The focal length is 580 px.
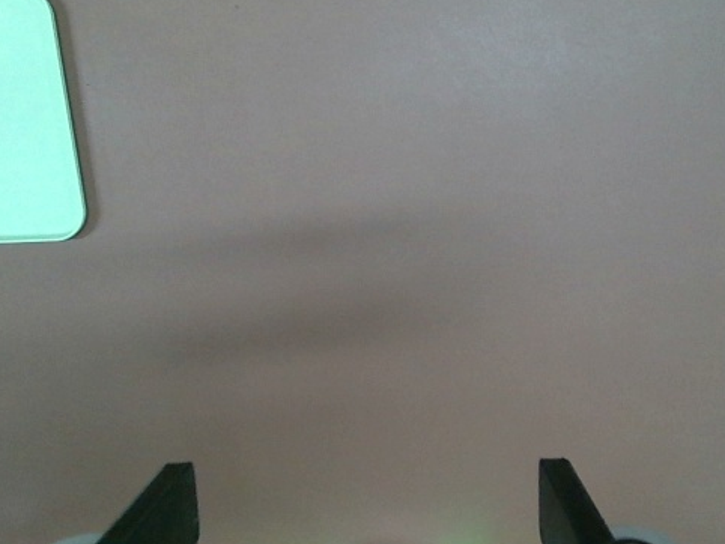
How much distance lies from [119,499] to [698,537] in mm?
711

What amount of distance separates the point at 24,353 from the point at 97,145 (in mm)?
268

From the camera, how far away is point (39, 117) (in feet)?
2.087

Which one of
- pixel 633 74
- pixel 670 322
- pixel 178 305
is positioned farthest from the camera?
pixel 178 305

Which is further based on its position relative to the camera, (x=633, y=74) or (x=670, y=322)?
(x=670, y=322)

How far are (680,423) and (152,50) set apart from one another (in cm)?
70.7

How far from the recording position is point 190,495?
0.492 ft

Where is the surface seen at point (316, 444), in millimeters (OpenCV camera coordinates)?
(-53, 204, 700)

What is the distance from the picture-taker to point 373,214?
62.3cm

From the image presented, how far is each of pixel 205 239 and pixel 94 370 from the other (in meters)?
0.215

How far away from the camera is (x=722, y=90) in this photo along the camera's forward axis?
1.806 feet

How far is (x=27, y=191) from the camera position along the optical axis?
2.163 ft

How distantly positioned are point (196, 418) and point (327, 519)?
202 mm

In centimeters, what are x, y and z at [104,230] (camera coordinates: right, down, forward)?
(-28.3, -4.6, 66.2)

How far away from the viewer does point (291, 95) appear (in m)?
0.601

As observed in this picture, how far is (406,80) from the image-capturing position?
584 millimetres

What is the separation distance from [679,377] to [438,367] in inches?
10.69

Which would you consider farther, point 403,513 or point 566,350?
point 403,513

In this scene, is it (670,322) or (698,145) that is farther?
(670,322)

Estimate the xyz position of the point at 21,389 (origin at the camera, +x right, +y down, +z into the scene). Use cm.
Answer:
(-40.5, 14.0, 72.6)

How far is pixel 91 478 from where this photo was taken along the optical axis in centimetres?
74.7

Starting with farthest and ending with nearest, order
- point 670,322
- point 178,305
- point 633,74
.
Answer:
point 178,305, point 670,322, point 633,74

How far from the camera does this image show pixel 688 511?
0.670 m
